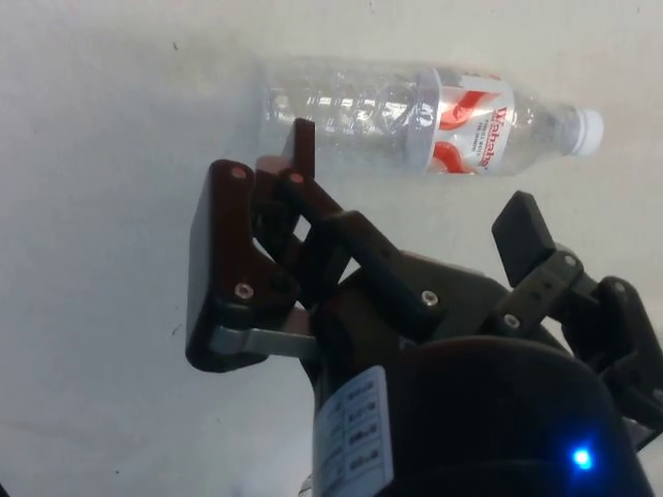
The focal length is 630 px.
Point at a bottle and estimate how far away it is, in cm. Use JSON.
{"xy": [415, 118], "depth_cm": 38.8}
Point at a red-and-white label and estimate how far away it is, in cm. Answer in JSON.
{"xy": [474, 113], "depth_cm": 38.8}
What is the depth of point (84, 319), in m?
0.53
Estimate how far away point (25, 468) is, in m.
0.64
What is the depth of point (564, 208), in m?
0.50
